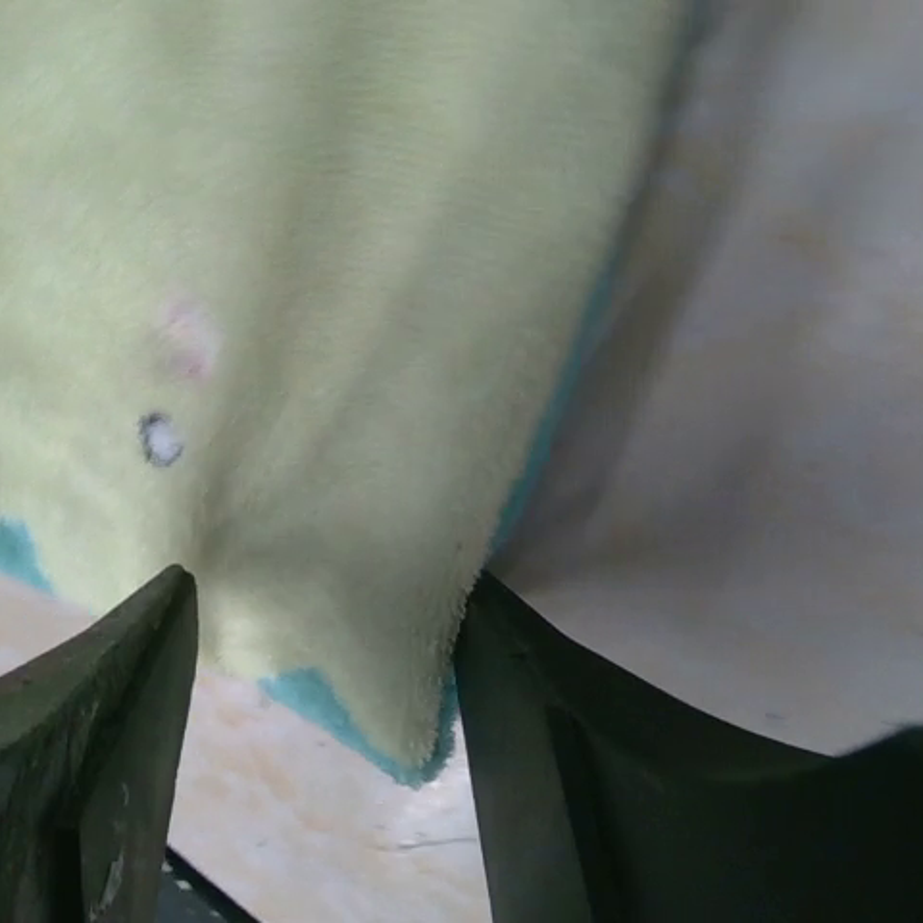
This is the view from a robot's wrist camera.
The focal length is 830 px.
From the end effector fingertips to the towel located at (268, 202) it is 6.5 cm.
